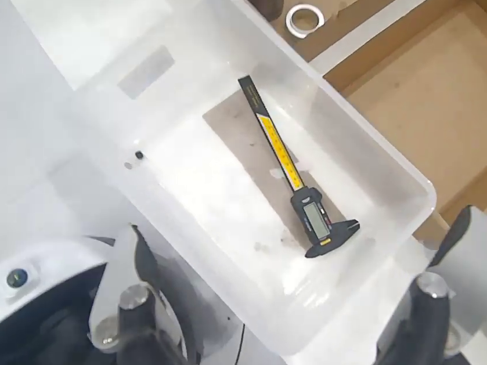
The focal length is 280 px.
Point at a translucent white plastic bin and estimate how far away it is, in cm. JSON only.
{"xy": [150, 101], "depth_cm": 30.8}
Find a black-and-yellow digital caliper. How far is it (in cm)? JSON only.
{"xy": [325, 234], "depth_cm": 31.2}
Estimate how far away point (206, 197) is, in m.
0.327
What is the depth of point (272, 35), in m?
0.252
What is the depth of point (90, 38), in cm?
34.1
